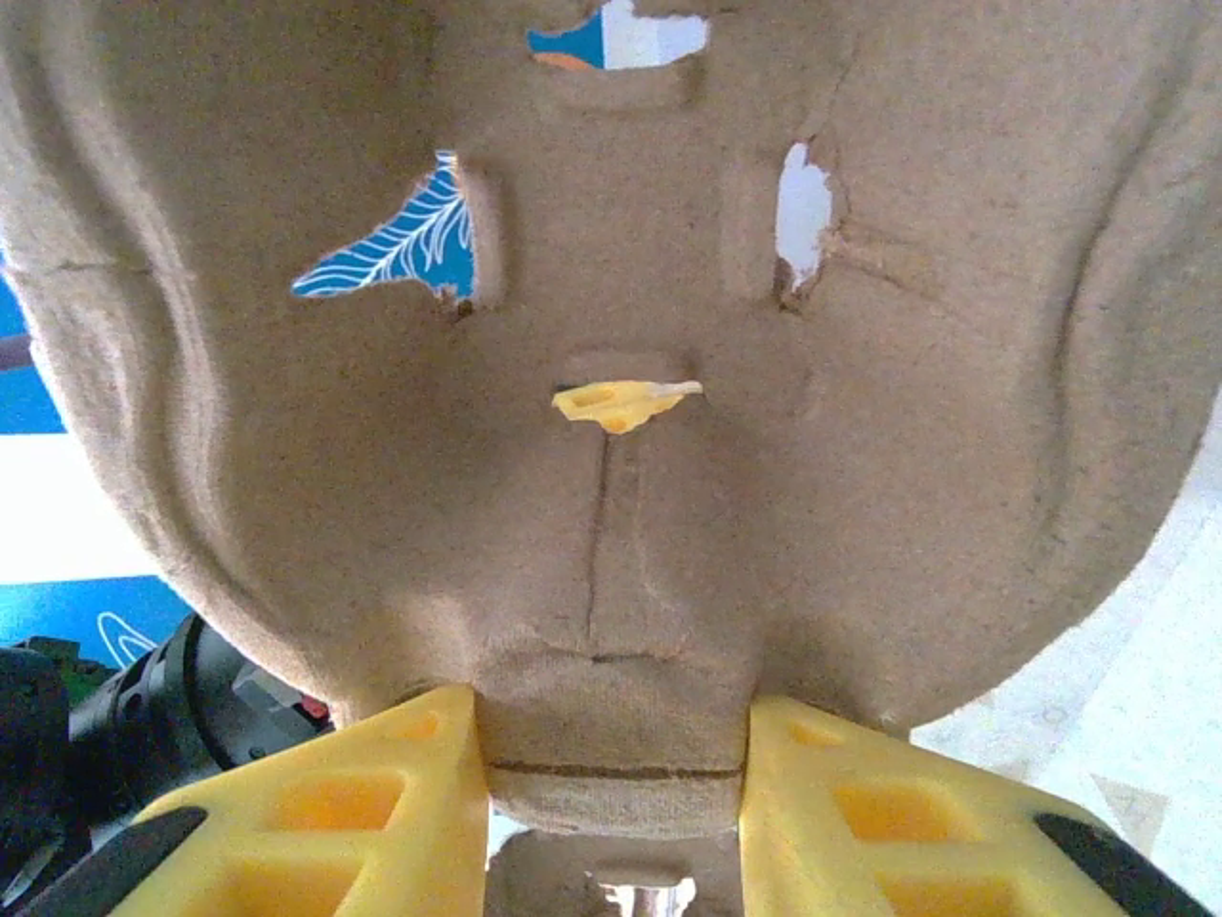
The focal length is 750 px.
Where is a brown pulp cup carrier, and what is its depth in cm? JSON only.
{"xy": [611, 289], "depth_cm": 10.1}
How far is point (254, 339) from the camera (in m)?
0.084
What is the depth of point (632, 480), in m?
0.100
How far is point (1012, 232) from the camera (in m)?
0.077
